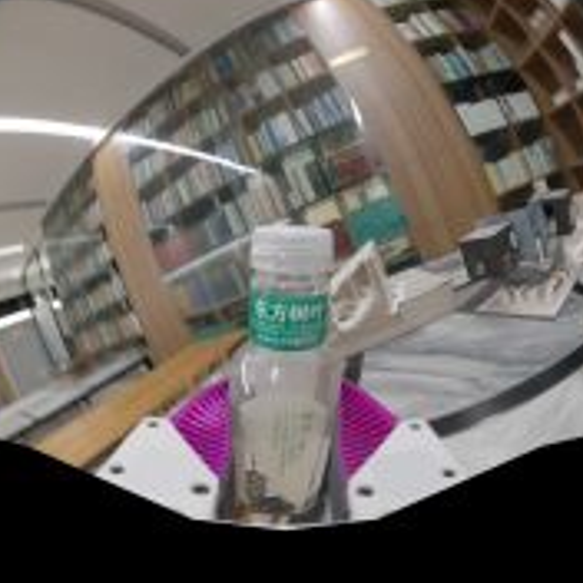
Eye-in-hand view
Q1. depth from camera for point (442, 309)
Answer in feet.
A1. 2.3 ft.

Q2. closest to cam between point (183, 170) and point (465, 399)?
A2. Point (465, 399).

Q3. What depth does the camera see point (283, 190) at in feet?
A3. 7.2 ft.

